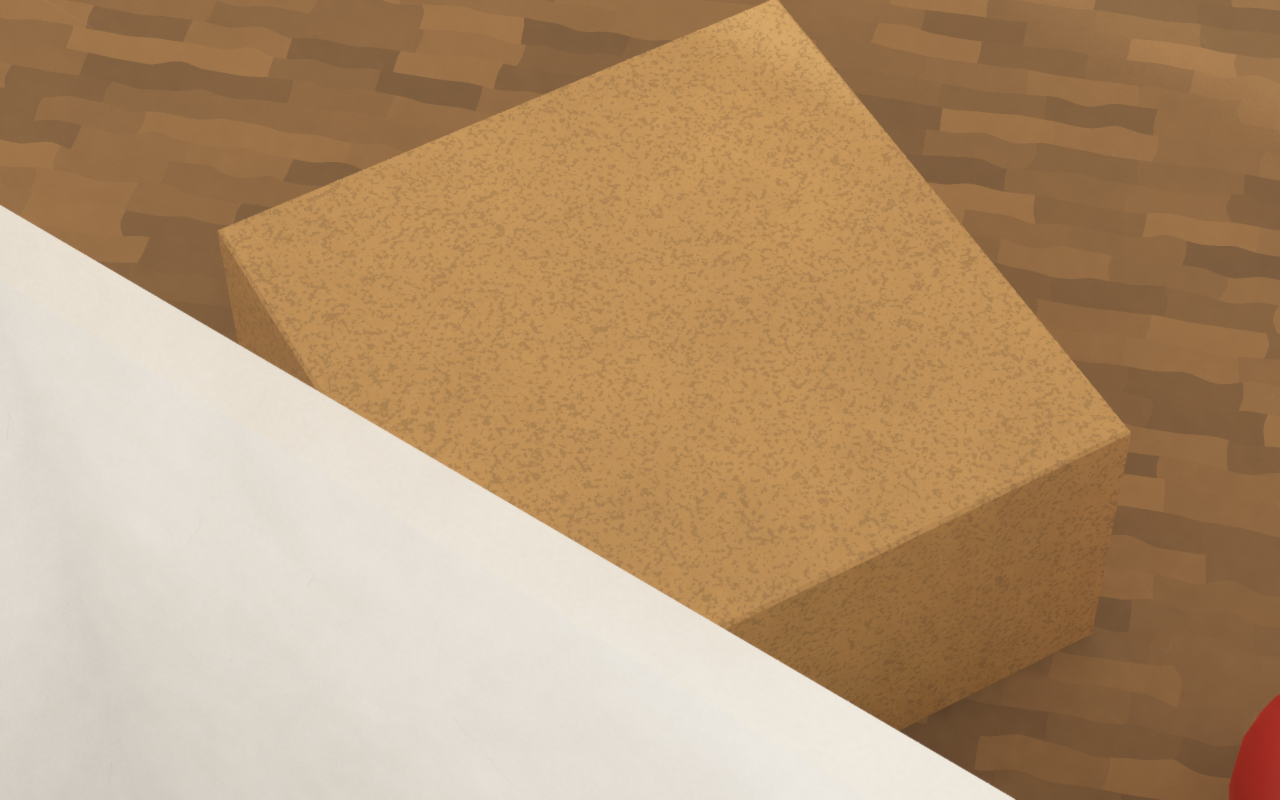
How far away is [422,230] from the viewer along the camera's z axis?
0.68 meters

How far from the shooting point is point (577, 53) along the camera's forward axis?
0.82 metres

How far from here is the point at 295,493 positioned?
1.570ft

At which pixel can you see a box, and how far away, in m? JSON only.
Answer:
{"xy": [718, 361], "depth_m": 0.657}

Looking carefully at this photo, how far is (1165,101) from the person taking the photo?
2.647 feet

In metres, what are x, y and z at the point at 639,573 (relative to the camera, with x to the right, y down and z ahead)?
(0.000, 0.035, 0.624)

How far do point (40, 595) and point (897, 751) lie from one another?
0.608 feet

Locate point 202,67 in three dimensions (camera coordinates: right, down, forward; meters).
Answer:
(-0.116, -0.088, 0.818)

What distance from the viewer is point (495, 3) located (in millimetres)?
830

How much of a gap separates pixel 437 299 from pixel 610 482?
0.06 m

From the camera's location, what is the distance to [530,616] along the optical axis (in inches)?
18.04

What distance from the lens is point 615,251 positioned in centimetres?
67.5

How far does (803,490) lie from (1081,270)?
165 millimetres

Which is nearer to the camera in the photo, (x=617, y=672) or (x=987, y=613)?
(x=617, y=672)

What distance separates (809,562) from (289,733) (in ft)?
0.41

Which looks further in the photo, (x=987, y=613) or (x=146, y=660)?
(x=987, y=613)

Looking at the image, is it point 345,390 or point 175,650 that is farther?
point 345,390

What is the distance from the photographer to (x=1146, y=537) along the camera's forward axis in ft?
2.38
